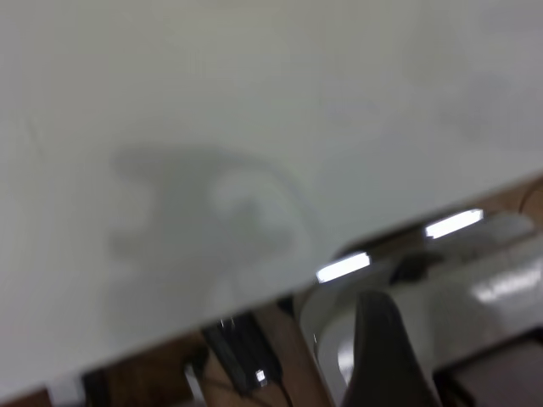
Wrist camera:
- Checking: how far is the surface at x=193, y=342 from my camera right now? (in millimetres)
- I'd say 1442 mm.
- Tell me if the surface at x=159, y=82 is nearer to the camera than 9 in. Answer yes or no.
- No
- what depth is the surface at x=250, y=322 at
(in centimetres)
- Looks like 145.3 cm.
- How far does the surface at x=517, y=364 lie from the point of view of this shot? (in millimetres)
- Depth: 848 mm.
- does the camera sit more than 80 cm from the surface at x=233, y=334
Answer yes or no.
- Yes
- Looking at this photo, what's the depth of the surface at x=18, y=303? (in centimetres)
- Approximately 48.9 cm.
